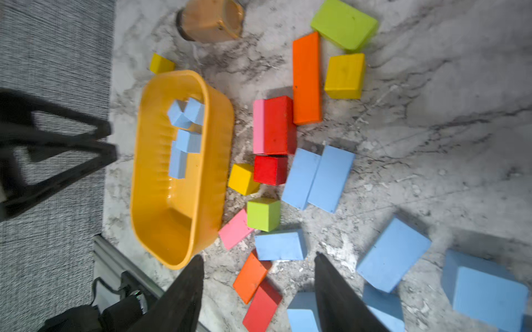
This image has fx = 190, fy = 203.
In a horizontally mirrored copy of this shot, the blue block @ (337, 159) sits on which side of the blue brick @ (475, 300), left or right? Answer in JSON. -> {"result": "right"}
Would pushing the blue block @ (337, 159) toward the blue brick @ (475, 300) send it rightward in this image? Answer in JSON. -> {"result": "yes"}
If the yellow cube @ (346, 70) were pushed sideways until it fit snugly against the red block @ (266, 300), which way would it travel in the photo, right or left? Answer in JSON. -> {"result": "left"}
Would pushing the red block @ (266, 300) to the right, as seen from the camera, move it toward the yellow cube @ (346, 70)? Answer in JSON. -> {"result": "yes"}
